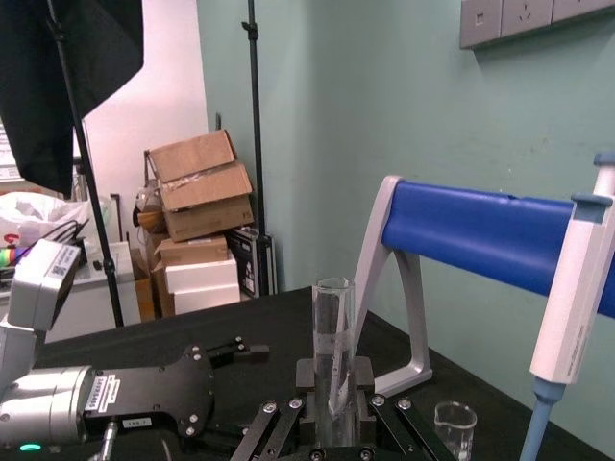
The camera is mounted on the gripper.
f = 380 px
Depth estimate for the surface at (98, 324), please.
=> ~115.1 centimeters
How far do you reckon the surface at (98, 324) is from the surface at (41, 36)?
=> ~81.1 centimeters
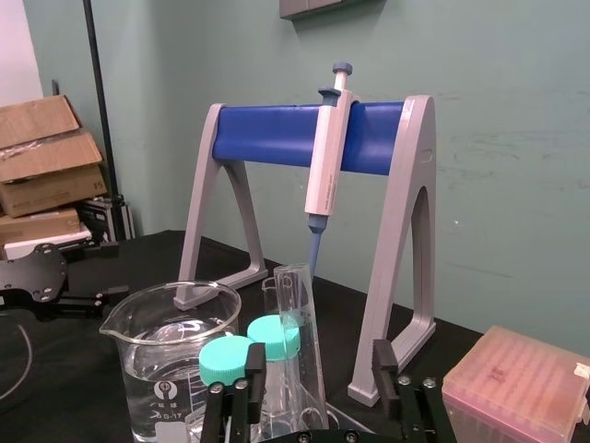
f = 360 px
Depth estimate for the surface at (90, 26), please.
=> ~100.7 centimeters
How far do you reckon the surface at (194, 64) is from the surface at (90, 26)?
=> ~29.3 centimeters
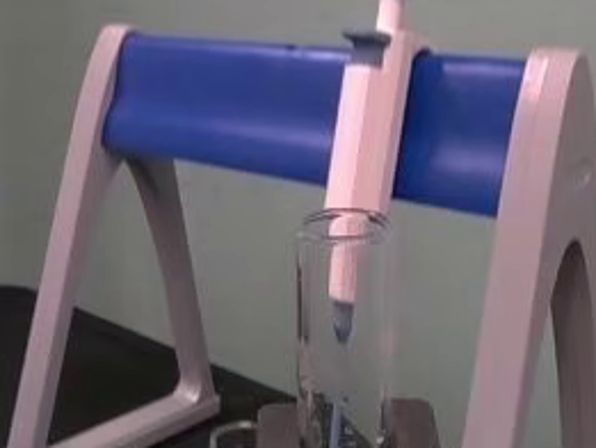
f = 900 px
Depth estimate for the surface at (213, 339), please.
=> ~115.6 centimeters
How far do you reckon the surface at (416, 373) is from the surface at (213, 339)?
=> ~30.4 centimeters
